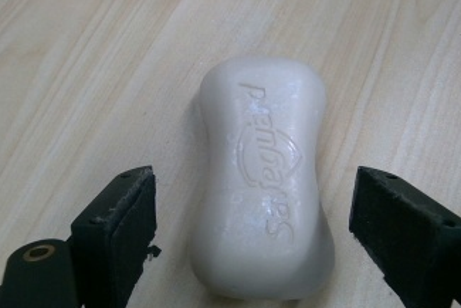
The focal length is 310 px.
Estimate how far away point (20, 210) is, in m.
0.136
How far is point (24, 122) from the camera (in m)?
0.147
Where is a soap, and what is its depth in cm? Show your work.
Pixel: (264, 173)
Edge pixels: (262, 57), (262, 298)
Size in pixels = 298 - 57 = 241 px
True size ≈ 8.8 cm
Depth = focal length * true size / size in pixels = 310 * 8.8 / 241 = 11.3 cm
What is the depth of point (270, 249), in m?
0.098
